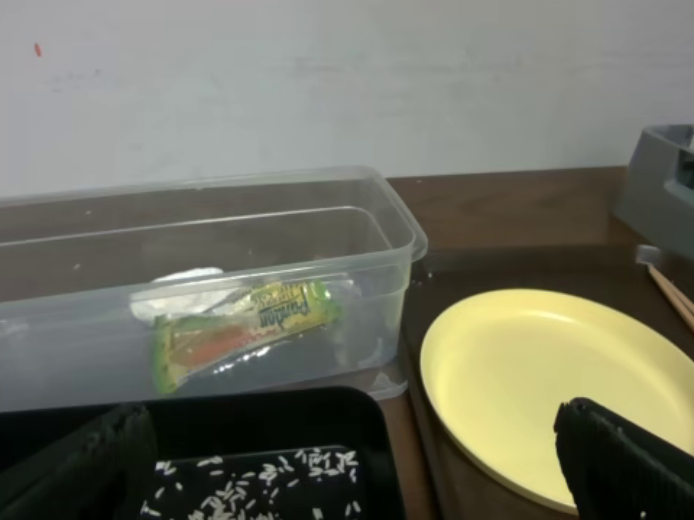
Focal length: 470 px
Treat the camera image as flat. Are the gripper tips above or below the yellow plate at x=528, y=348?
below
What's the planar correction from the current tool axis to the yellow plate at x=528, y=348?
130 millimetres to the right, 139 millimetres down
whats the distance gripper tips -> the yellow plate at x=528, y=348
285 millimetres
